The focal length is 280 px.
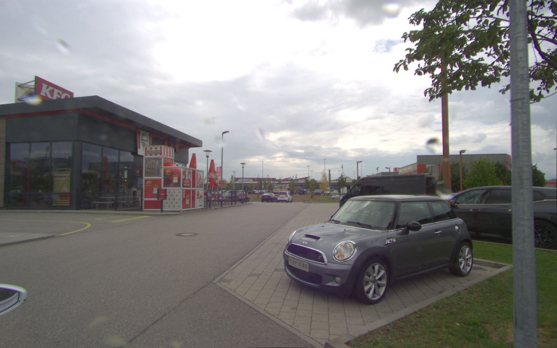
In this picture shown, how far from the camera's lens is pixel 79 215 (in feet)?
47.6

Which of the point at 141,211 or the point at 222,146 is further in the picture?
the point at 222,146

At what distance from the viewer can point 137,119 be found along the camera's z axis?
20.3 m

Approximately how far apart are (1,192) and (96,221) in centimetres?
1134

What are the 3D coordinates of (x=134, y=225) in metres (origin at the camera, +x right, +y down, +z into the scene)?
(-5.62, 1.74, 11.10)

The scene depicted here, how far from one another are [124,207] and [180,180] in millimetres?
5381

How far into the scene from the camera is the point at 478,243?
8.14 metres

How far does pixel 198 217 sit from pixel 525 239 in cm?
1307

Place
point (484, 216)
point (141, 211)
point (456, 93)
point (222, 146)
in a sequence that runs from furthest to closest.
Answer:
point (222, 146)
point (141, 211)
point (484, 216)
point (456, 93)

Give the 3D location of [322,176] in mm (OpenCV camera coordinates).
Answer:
(12343, -865, 79862)

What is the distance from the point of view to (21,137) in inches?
680

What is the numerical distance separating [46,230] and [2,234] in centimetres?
142

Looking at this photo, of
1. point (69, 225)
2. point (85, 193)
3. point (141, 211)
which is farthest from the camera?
point (85, 193)

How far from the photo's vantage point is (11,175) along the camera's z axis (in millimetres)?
18111

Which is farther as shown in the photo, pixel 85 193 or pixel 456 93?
pixel 85 193

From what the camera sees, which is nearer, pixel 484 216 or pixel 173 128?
pixel 484 216

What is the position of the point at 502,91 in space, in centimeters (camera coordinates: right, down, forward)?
(301, -114, 383)

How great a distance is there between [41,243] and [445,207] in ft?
31.4

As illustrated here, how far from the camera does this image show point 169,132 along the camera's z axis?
2456 centimetres

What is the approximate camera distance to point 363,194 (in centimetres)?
2042

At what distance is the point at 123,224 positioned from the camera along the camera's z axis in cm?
1132

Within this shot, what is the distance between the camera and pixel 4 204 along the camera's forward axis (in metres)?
17.9

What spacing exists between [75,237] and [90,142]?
12.4 meters
